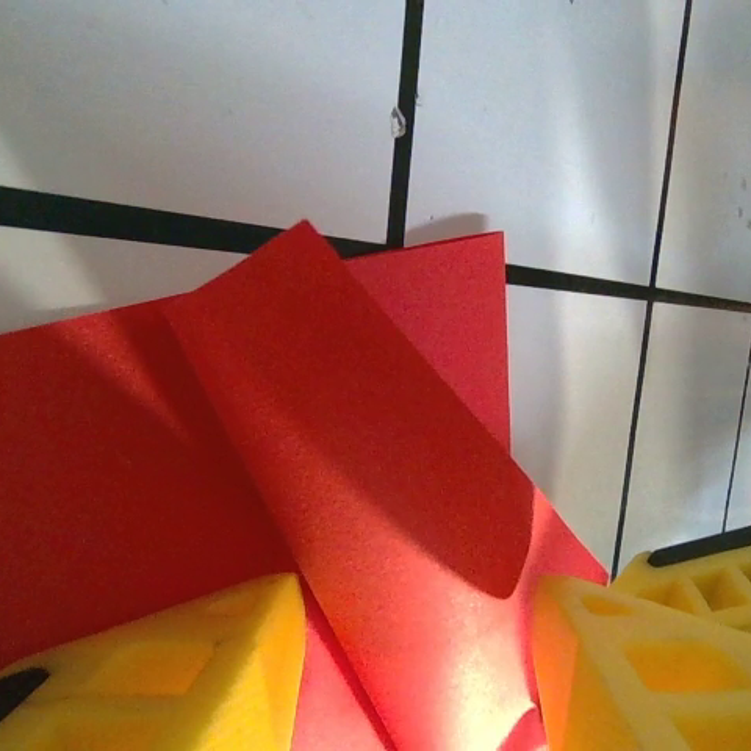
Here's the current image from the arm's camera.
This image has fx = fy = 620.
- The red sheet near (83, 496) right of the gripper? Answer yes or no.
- No.
